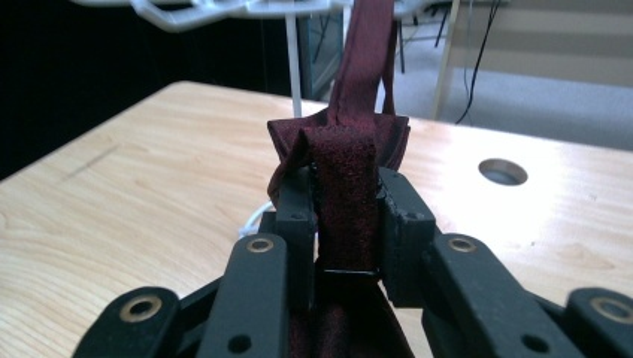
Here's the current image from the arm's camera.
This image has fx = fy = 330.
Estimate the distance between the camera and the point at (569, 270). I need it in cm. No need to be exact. I'd say 26cm.
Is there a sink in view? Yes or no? no
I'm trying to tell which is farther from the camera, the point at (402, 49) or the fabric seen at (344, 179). The point at (402, 49) is deeper.
